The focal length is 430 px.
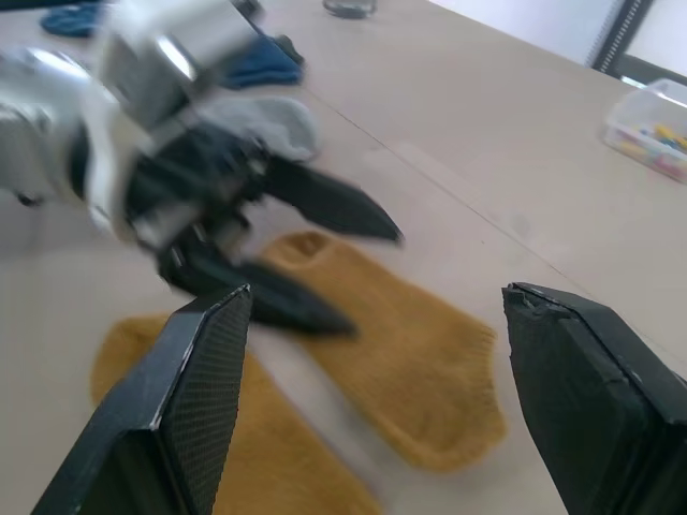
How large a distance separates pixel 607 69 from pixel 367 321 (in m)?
0.734

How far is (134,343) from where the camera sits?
0.197 m

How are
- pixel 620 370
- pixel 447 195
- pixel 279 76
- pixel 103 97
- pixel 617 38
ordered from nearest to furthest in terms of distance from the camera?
1. pixel 620 370
2. pixel 103 97
3. pixel 447 195
4. pixel 279 76
5. pixel 617 38

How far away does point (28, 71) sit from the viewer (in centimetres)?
18.3

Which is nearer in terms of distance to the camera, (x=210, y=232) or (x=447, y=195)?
(x=210, y=232)

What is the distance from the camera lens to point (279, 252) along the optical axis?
0.255m

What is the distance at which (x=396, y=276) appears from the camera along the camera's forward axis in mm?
256

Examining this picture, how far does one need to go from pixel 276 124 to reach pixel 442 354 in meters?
0.244

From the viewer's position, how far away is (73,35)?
50.7cm

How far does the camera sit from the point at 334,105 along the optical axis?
16.74 inches

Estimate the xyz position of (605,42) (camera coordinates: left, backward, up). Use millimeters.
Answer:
(-447, -693, 364)

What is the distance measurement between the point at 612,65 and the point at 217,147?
0.784m

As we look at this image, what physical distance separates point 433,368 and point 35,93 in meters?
0.223

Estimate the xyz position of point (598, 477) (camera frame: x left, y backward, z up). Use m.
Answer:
(-0.040, -0.063, -0.033)

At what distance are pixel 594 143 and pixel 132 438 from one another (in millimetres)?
489

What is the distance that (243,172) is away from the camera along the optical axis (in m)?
0.179

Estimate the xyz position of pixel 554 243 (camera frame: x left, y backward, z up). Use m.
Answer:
(-0.157, -0.305, 0.012)

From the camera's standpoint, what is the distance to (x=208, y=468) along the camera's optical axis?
7.1cm

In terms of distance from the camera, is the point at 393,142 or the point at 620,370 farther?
the point at 393,142

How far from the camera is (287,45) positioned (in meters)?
0.469

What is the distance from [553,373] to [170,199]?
13.9 centimetres

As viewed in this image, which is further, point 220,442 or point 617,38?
point 617,38

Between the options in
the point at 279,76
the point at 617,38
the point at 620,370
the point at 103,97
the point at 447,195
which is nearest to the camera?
the point at 620,370
